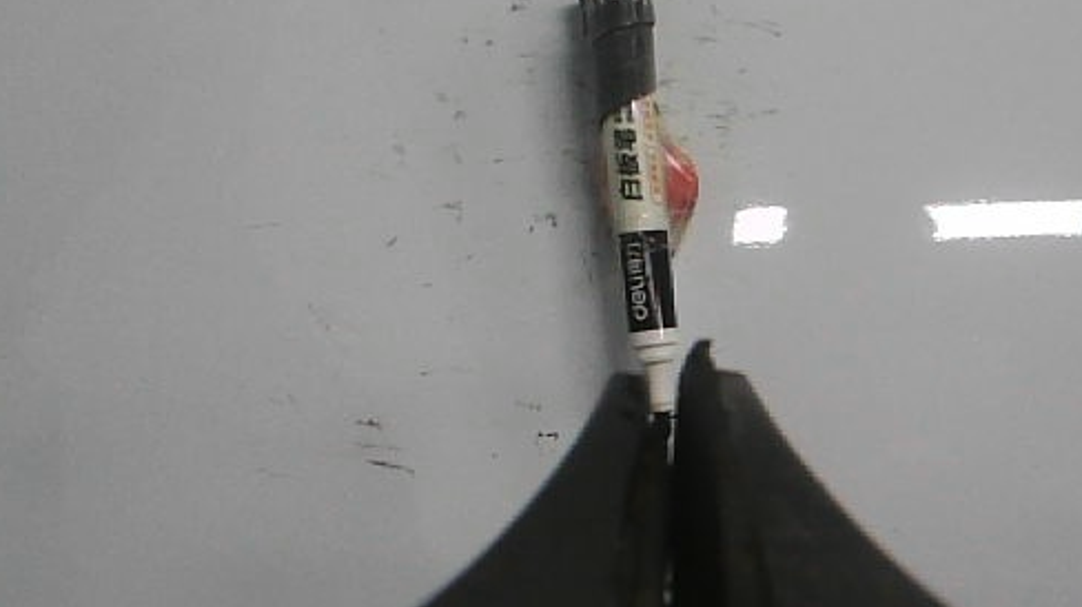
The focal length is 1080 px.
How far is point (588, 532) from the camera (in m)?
0.084
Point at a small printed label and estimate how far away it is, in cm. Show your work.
Position in the image: (644, 247)
Endpoints: (642, 230), (653, 329)
Apparent span = sqrt((653 - 642)**2 + (329 - 230)**2) = 100 px
True span ~ 2.8 cm
Distance from the camera = focal length * true span / apparent span = 1080 * 2.8 / 100 = 30.2 cm
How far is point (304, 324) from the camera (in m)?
0.322
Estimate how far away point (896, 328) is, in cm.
32.4
